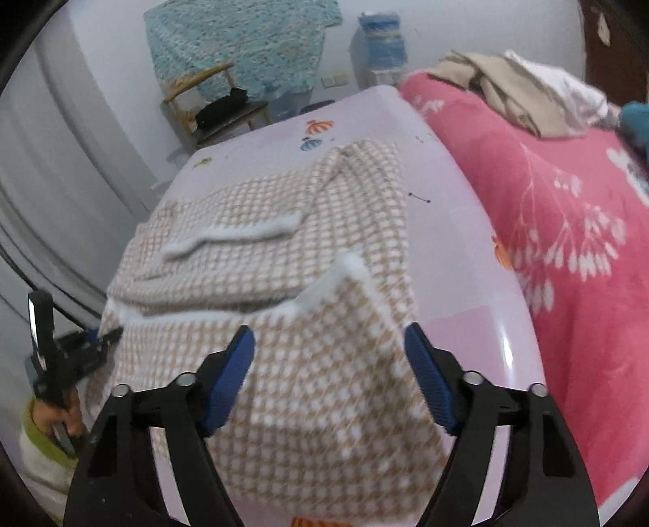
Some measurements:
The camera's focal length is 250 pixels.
sensor-to-point at (249,108) distance: 1006 mm
distance between the point at (387,380) and the point at (314,125): 487 mm
the point at (158,120)/the point at (314,125) farther from lens: the point at (158,120)
measured distance the point at (426,165) to the point at (445,201): 65 mm
3D dist the point at (249,108) to the point at (319,471): 1337 mm
